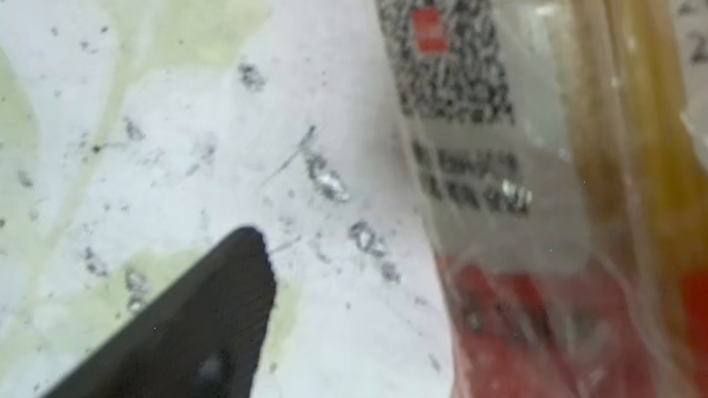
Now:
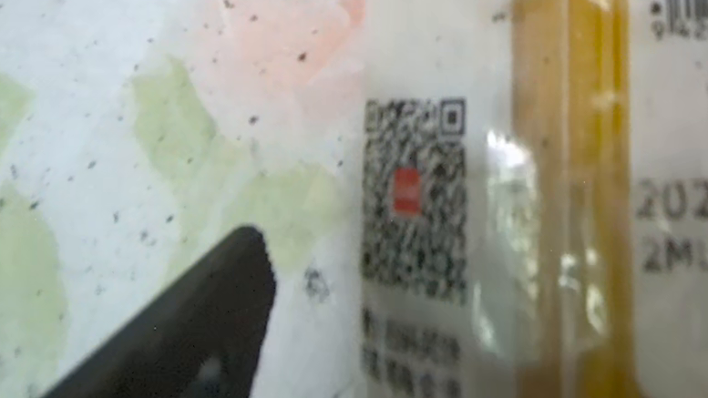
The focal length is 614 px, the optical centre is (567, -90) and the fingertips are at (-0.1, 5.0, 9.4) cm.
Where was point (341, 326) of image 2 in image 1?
[282, 107]
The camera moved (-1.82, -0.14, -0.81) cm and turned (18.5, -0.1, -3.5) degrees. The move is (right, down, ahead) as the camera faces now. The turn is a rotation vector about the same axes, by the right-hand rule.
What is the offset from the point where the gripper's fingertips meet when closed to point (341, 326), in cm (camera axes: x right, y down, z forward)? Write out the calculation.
Match in image 1: (282, 107)
Lens distortion: small
Without the rotation = (282, 107) rotated by (-18.5, 0.1, 3.5) degrees = (213, 337)
Disparity in x = 213 - 341 = -128 px
Pixels from centre = 213 - 567 = -354 px
Depth = (focal length * move right - pixels from centre * move ahead) / disparity = (614 * (-1.82) - (-354) * (-0.81)) / (-128) = (-1117.48 - 286.74) / (-128) = -1404.22 / (-128) = 11.0 cm
Right of the camera ~ -4.0 cm
Down from the camera ~ 7.0 cm
From the fingertips = (right, down, depth) - fingertips = (-4.0, 7.0, 11.0) - (-0.1, 5.0, 9.4) = (-3.9, 2.0, 1.6) cm
Between the fingers? no
